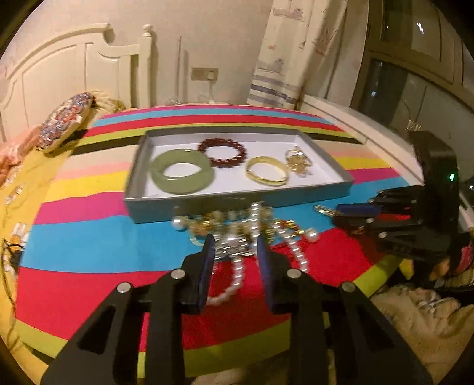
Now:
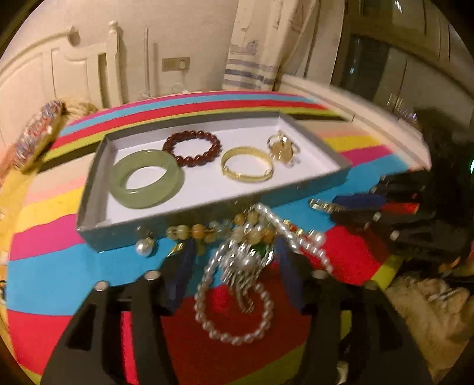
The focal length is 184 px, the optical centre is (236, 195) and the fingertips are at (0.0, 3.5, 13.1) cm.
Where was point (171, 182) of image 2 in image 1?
[204, 177]
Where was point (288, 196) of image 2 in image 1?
[299, 199]
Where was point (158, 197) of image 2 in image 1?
[192, 187]
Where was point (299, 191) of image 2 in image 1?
[308, 196]
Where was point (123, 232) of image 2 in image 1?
[163, 208]
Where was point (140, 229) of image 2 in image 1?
[177, 208]
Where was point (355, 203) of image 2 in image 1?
[353, 210]
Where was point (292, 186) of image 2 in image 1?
[302, 190]
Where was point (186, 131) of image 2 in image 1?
[217, 138]
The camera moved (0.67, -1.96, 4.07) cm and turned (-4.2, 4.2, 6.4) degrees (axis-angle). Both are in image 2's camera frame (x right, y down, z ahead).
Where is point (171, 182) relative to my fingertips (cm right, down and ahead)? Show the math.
Match in image 1: (204, 177)
Lens distortion: too large to triangulate
Estimated depth ≈ 16.7 cm
Right of the camera ≈ -6.2 cm
Down from the camera ≈ -1.2 cm
From the fingertips = (right, down, depth) − fingertips = (-6.2, -1.2, 16.7) − (0.0, 3.5, 13.1) = (-6.2, -4.7, 3.6) cm
Between the fingers? no
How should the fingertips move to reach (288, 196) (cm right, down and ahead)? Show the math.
Match in image 1: (299, 199)
Lens distortion: small
Without the rotation = (299, 199) rotated by (4.2, -4.2, -6.4) degrees = (284, 179)
Parallax in y = 179 − 196 = -17 px
Pixels from centre = 179 − 195 = -16 px
Depth = (focal length × move down − pixels from centre × move ahead) ÷ parallax = (184 × (-1.96) − (-16) × 4.07) ÷ (-17) = (-360.64 − (-65.12)) ÷ (-17) = -295.52 ÷ (-17) = 17.4 cm
Right of the camera ≈ 5.1 cm
Down from the camera ≈ 0.1 cm
From the fingertips = (right, down, depth) − fingertips = (5.1, 0.1, 17.4) − (0.0, 3.5, 13.1) = (5.1, -3.4, 4.3) cm
Between the fingers? no
